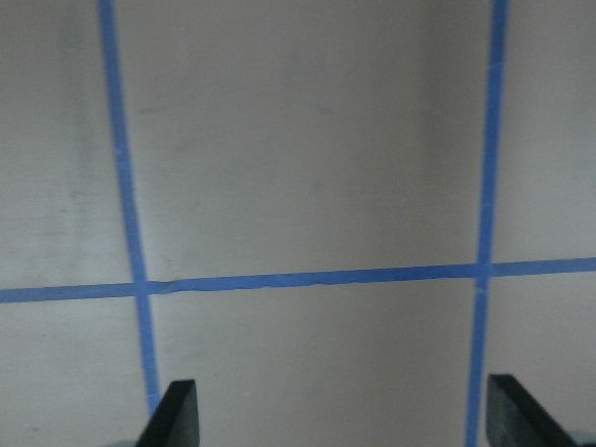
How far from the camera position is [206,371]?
1.155 feet

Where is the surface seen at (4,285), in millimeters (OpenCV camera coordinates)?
(-204, 43, 333)

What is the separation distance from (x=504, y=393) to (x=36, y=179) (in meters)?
0.30

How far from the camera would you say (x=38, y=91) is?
0.979ft

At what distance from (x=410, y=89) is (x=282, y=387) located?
0.23 meters

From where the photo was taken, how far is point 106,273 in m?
0.33

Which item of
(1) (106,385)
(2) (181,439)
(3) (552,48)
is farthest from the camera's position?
(1) (106,385)

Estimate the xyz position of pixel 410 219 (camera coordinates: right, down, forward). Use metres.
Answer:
(0.076, -0.002, 0.321)

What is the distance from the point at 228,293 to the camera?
0.34m

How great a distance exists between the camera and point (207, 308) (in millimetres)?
338

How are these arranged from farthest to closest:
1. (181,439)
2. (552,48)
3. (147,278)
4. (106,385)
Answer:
(106,385) > (147,278) > (552,48) > (181,439)

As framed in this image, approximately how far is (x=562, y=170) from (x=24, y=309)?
14.99 inches

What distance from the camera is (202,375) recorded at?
353 mm

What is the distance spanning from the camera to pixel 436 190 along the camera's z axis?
316mm

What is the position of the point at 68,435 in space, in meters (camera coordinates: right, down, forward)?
(-0.175, 0.161, 0.366)

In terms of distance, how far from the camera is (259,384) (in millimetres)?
355

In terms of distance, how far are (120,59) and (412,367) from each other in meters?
0.29

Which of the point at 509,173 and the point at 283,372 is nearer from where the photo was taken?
the point at 509,173

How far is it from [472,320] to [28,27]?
1.144 feet

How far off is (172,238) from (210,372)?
0.10 m

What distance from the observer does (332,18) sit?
0.942 feet

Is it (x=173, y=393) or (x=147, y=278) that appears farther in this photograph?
(x=147, y=278)

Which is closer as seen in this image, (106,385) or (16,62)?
(16,62)
